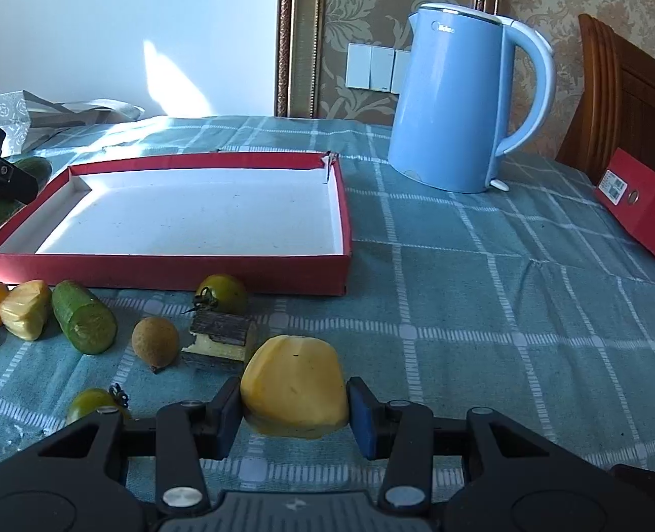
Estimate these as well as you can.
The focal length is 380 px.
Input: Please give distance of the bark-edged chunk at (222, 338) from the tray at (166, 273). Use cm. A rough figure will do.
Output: 8 centimeters.
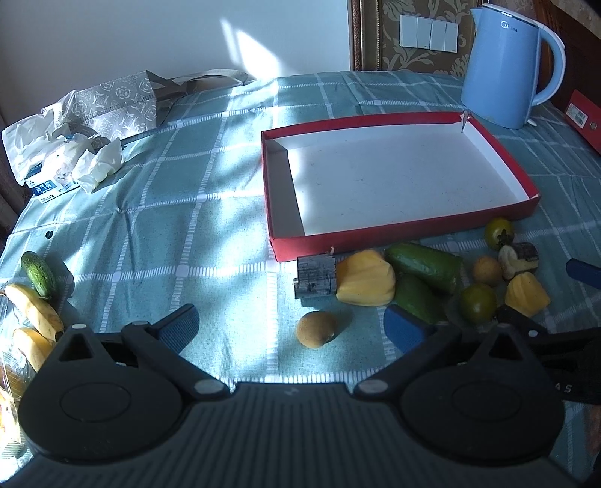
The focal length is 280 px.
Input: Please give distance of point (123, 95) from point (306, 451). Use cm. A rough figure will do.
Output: 58 centimeters.
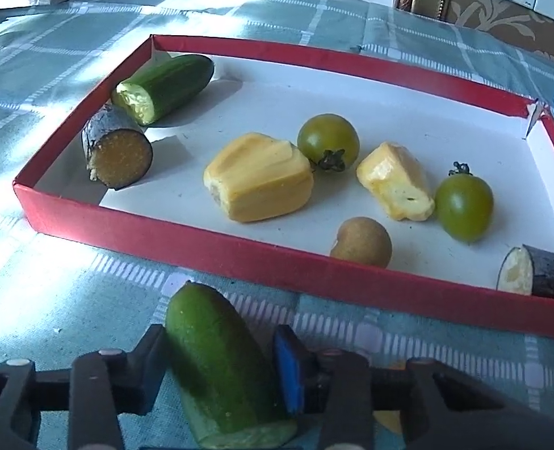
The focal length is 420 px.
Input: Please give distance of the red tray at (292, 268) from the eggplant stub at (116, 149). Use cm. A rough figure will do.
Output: 11 centimeters.
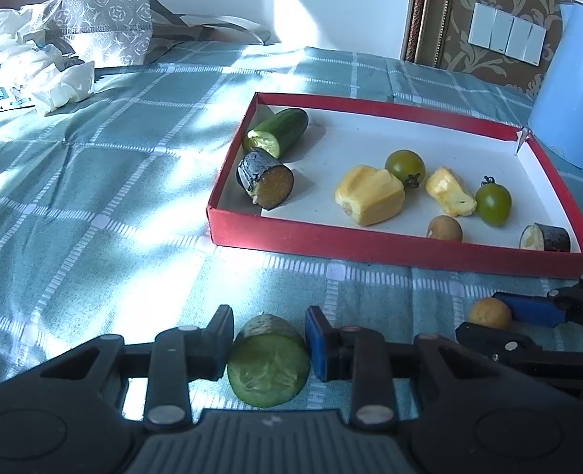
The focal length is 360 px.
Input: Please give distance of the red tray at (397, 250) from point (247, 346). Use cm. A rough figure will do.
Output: 14 centimeters.
